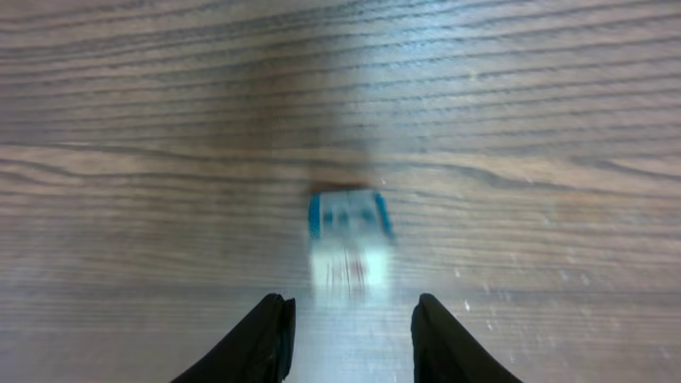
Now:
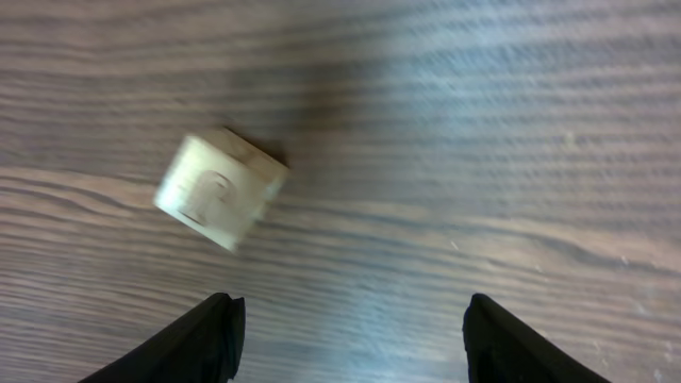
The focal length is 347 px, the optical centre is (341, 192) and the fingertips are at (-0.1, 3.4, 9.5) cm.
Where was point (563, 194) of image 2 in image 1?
[472, 126]
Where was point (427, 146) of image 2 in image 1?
[350, 92]
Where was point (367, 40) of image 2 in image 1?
out of view
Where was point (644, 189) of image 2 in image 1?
[539, 116]
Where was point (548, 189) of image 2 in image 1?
[459, 123]
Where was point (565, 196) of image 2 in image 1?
[474, 127]
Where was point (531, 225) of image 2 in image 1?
[448, 156]
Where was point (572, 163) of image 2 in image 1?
[478, 97]
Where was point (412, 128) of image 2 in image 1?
[339, 76]
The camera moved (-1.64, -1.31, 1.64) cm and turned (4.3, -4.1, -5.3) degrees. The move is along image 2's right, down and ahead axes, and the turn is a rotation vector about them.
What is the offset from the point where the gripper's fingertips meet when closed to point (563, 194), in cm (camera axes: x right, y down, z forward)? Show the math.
Match in image 1: (472, 126)
Lens distortion: small
Without the rotation = (472, 126) rotated by (-4.3, 4.1, 5.3) degrees = (504, 165)
Disparity in x = 504 − 563 = -59 px
Pixels from centre = 504 − 341 = 163 px
Depth = (focal length × move right − pixels from centre × move ahead) ÷ disparity = (347 × (-1.64) − 163 × 1.64) ÷ (-59) = (-569.08 − 267.32) ÷ (-59) = -836.4 ÷ (-59) = 14.2 cm
Right of the camera = (x − centre x) × depth ÷ focal length = (563 − 341) × 14.2 ÷ 347 = 9.1 cm
Down from the camera = (y − centre y) × depth ÷ focal length = (194 − 192) × 14.2 ÷ 347 = 0.1 cm
Offset = (right, down, depth) − fingertips = (9.1, 0.1, 14.2) − (-0.1, 3.4, 9.5) = (9.2, -3.3, 4.7) cm
Between the fingers? no
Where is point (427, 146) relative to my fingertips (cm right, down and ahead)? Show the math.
Match in image 1: (350, 92)
Lens distortion: small
Without the rotation = (350, 92) rotated by (-4.3, 4.1, 5.3) degrees = (382, 122)
Disparity in x = 382 − 427 = -45 px
Pixels from centre = 382 − 341 = 41 px
Depth = (focal length × move right − pixels from centre × move ahead) ÷ disparity = (347 × (-1.64) − 41 × 1.64) ÷ (-45) = (-569.08 − 67.24) ÷ (-45) = -636.32 ÷ (-45) = 14.1 cm
Right of the camera = (x − centre x) × depth ÷ focal length = (427 − 341) × 14.1 ÷ 347 = 3.5 cm
Down from the camera = (y − centre y) × depth ÷ focal length = (146 − 192) × 14.1 ÷ 347 = -1.9 cm
Offset = (right, down, depth) − fingertips = (3.5, -1.9, 14.1) − (-0.1, 3.4, 9.5) = (3.6, -5.3, 4.6) cm
Between the fingers? no
